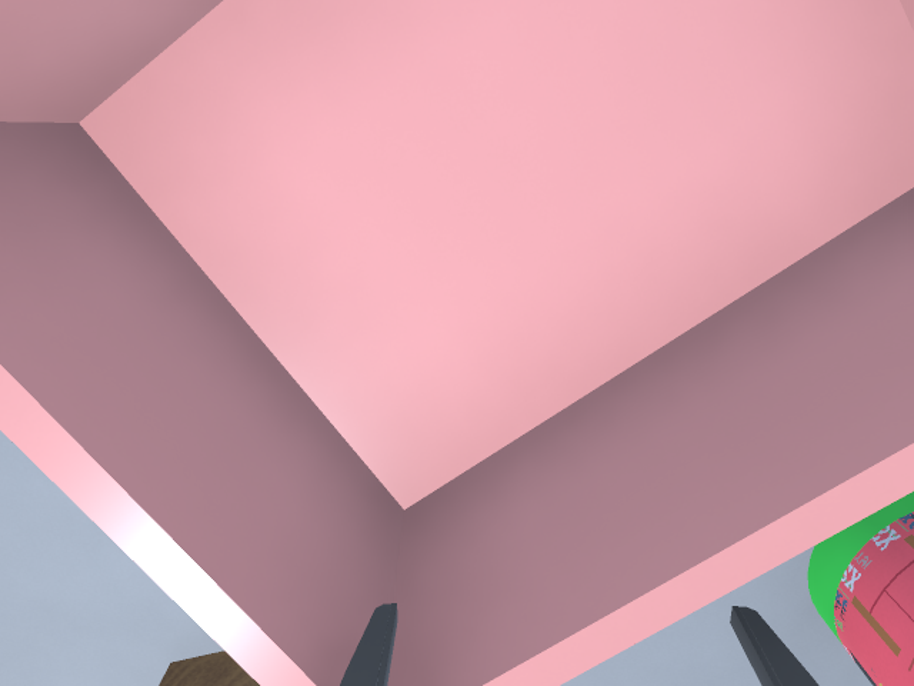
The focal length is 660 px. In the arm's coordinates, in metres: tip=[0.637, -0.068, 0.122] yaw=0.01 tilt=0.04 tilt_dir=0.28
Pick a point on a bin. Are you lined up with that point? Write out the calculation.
Bin: pixel (459, 307)
Where the gripper would land: (524, 448)
Offset right in the image ≈ -0.019 m
Offset up in the image ≈ 0.043 m
Image right, in the arm's axes = (cos(yaw), sin(yaw)) = (cos(0.01), sin(0.01)) = (1.000, 0.010)
Image up, in the arm's axes = (-sin(yaw), cos(yaw)) = (-0.010, 1.000)
Move = offset right × image right + offset up × image up = -0.019 × (1.000, 0.010) + 0.043 × (-0.010, 1.000) = (-0.019, 0.043) m
Goal = tip + move = (0.637, -0.068) + (-0.019, 0.043) = (0.618, -0.025) m
Distance to move = √((-0.019)² + 0.043²) = 0.047 m
Lined up (within 0.02 m)? 0.047 ≥ 0.02, so no
